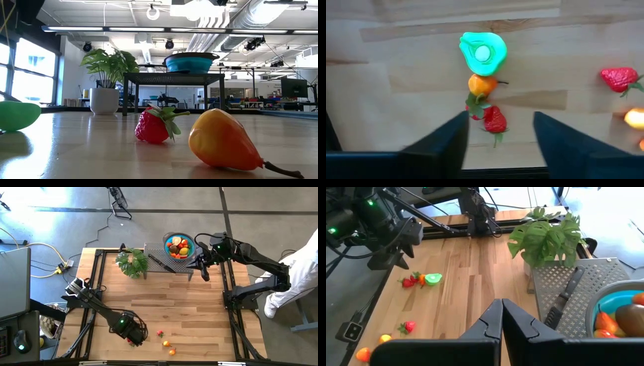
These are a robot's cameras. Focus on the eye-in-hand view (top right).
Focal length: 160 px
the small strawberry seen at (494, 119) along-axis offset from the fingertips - 0.09 m
